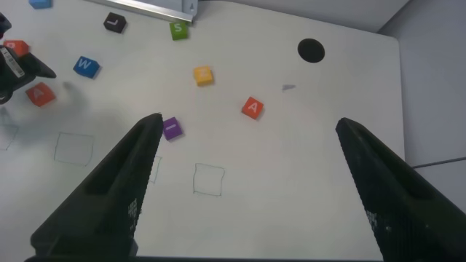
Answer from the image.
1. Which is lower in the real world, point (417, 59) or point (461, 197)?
Point (417, 59)
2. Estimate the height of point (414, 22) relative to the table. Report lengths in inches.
Around 2 in
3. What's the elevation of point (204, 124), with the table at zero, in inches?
Around 0 in
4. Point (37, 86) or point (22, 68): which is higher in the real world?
Point (22, 68)
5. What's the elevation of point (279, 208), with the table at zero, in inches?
Around 0 in
